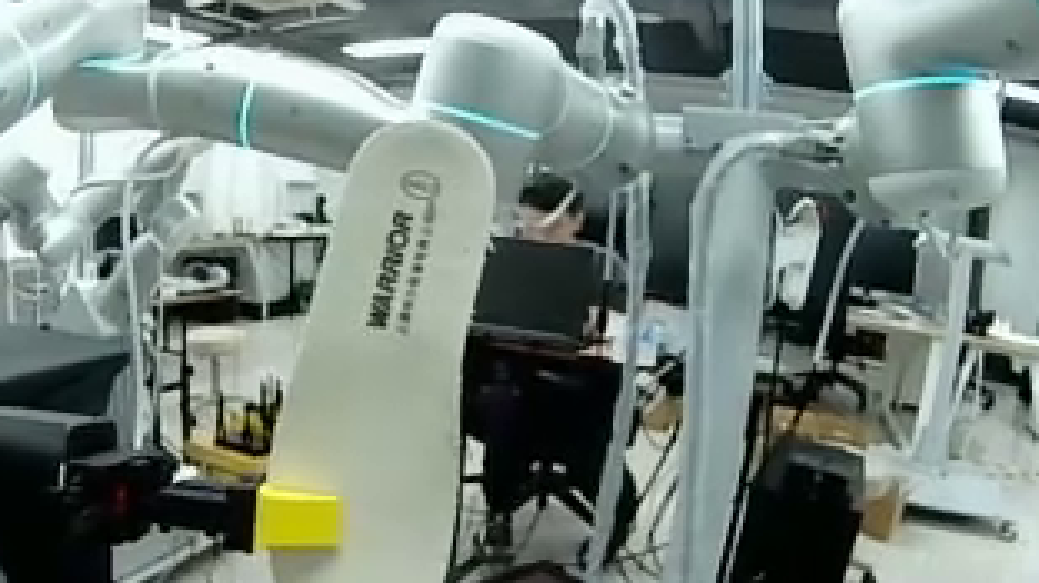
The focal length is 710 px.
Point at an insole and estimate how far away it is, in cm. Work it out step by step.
Position in the image: (367, 431)
Endpoints: (289, 384), (458, 404)
Size in the image = √((458 − 289)² + (404 − 384)²) = 170 px
Real size ≈ 7.4 cm
Distance = focal length × real size ÷ size in the image = 710 × 7.4 ÷ 170 = 30.9 cm
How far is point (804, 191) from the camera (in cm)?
89.0
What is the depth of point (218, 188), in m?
6.069
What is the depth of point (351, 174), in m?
0.300
